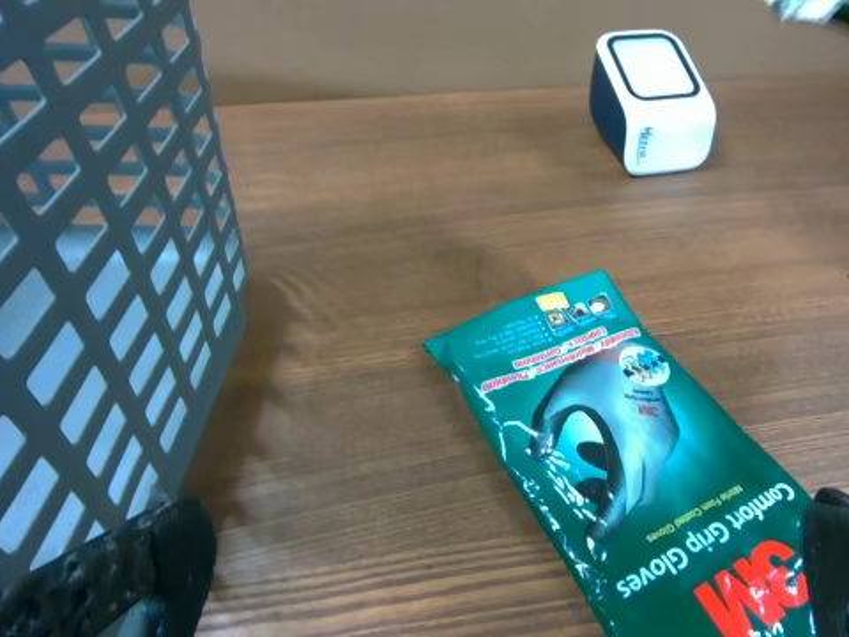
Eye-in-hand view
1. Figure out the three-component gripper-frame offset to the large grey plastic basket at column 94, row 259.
Left 14.1 centimetres, then up 0.6 centimetres, then forward 11.2 centimetres.
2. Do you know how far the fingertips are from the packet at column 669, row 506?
21.5 centimetres.
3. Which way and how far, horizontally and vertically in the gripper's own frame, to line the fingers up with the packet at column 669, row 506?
Right 7.9 centimetres, then down 13.8 centimetres.
